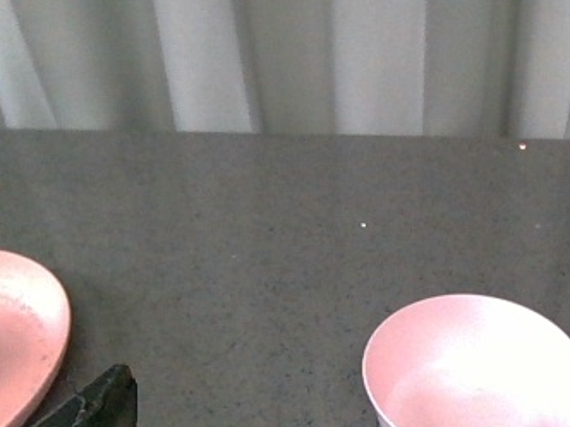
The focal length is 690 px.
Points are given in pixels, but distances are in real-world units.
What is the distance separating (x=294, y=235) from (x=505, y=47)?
0.980 feet

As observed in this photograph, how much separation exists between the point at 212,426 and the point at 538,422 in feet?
0.622

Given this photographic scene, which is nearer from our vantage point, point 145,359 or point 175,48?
point 145,359

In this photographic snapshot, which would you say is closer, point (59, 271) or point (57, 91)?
point (59, 271)

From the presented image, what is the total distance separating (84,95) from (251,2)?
0.698 ft

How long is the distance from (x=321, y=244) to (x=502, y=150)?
9.99 inches

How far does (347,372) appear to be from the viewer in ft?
1.411

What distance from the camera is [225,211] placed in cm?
61.2

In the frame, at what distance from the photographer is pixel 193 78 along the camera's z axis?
2.413 feet

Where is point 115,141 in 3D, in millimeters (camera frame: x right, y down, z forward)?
(-180, -77, 765)

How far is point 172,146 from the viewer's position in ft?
2.439

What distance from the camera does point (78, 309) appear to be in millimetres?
505

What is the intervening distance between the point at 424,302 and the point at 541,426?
100 millimetres

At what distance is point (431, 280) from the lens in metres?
0.508

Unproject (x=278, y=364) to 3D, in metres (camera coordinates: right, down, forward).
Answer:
(-0.003, 0.097, 0.439)

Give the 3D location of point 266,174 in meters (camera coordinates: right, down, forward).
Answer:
(-0.016, -0.038, 0.673)

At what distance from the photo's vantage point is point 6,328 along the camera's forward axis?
0.487m

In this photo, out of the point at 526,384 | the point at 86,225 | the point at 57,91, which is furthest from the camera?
the point at 57,91

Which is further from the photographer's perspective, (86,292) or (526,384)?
(86,292)

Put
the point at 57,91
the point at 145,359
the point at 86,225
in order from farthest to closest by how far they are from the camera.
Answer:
the point at 57,91 → the point at 86,225 → the point at 145,359

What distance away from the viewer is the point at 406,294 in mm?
495

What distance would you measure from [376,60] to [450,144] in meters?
0.119

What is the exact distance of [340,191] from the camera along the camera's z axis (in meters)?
0.636
